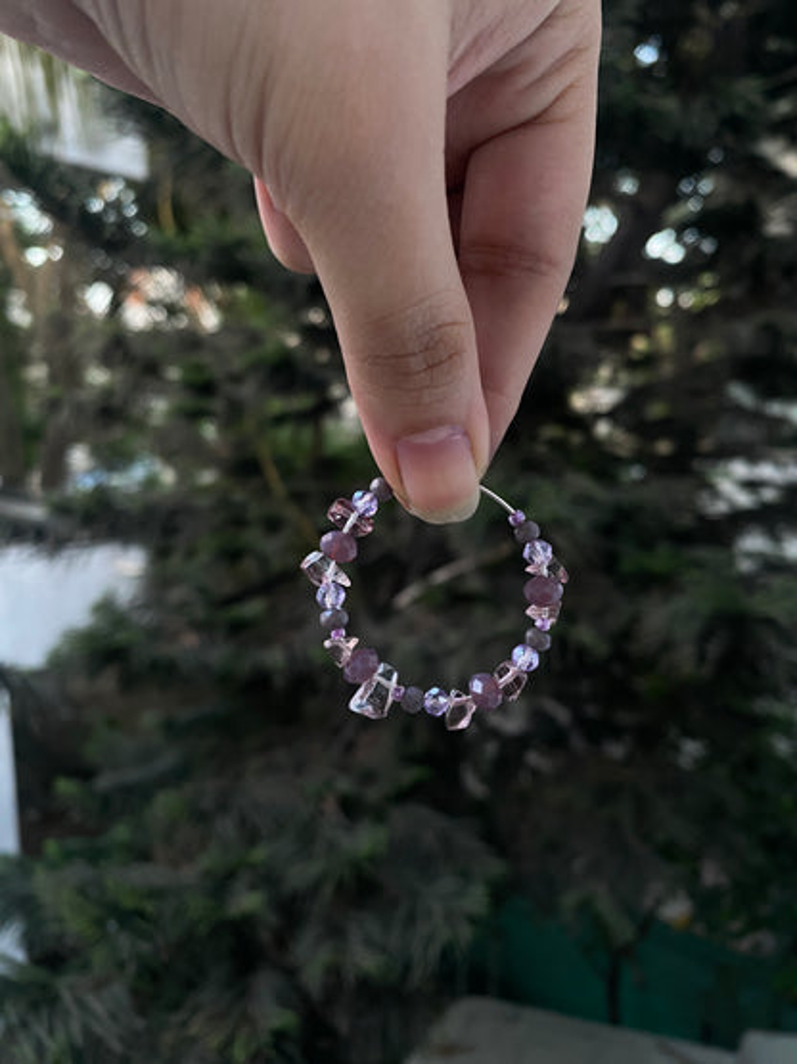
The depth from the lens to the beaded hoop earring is 0.21 m.
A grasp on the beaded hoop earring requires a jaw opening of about 0.04 m.
